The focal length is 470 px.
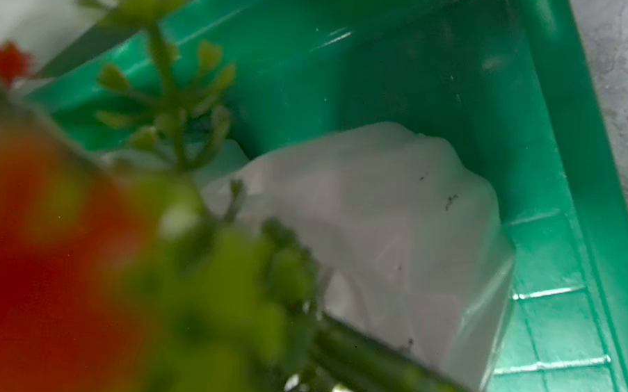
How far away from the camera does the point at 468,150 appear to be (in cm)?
17.0

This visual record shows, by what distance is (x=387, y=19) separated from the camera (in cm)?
17.2

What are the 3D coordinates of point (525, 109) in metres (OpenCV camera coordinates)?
(0.077, -0.029, 0.156)

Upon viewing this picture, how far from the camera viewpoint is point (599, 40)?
0.465 feet

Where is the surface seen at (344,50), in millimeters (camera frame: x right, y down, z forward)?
(13, -56, 188)

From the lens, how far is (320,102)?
0.200 meters

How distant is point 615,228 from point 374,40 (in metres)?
0.114

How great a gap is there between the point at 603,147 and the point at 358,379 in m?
0.072

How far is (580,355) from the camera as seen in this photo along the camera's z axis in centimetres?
16.6

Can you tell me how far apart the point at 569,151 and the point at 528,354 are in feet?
0.337

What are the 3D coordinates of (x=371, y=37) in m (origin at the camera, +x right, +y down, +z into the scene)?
(0.023, -0.059, 0.180)

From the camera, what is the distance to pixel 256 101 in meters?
0.219

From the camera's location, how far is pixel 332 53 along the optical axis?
191 mm

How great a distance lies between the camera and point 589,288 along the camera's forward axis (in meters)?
0.157

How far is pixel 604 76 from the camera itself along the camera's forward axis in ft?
0.470
